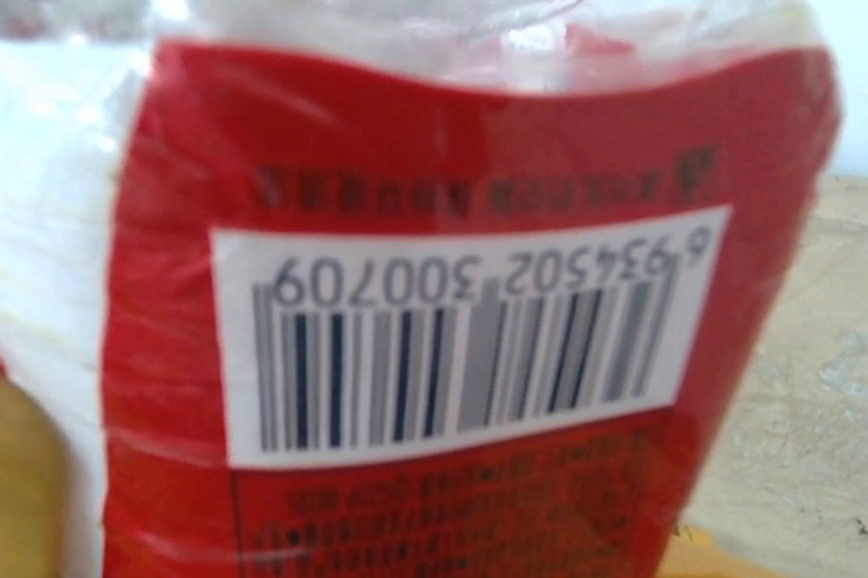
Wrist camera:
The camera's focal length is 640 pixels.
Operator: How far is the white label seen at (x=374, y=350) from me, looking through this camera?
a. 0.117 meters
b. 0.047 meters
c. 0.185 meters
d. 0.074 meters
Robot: b. 0.047 meters
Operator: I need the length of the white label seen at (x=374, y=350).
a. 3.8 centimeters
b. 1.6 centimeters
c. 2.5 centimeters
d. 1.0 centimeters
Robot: a. 3.8 centimeters
